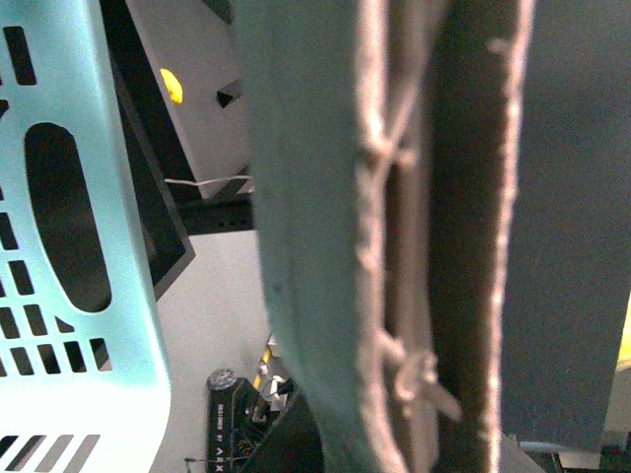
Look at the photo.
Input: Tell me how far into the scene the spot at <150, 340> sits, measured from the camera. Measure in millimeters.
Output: around 219 mm
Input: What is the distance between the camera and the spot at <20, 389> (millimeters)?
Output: around 246 mm
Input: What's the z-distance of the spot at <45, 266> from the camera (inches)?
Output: around 8 in
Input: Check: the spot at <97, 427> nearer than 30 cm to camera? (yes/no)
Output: yes
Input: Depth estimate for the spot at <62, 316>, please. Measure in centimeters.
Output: around 21 cm
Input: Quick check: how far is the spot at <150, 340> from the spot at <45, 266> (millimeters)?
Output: around 66 mm
